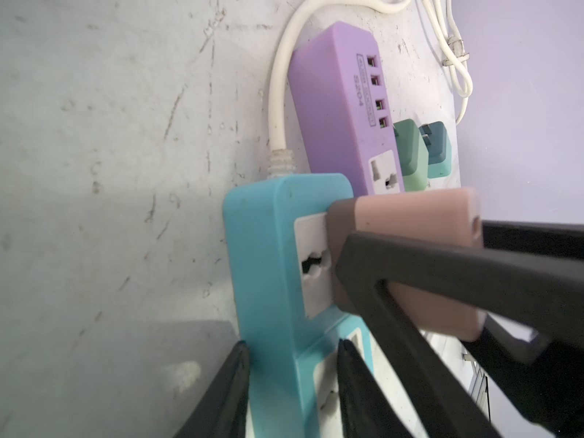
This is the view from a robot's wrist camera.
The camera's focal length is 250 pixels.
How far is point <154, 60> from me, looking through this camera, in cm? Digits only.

8.4

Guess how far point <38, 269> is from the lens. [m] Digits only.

0.062

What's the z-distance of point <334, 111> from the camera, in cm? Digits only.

11.9

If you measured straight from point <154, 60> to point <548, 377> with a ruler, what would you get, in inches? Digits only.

6.4

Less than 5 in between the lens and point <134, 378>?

yes

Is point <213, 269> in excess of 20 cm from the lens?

no

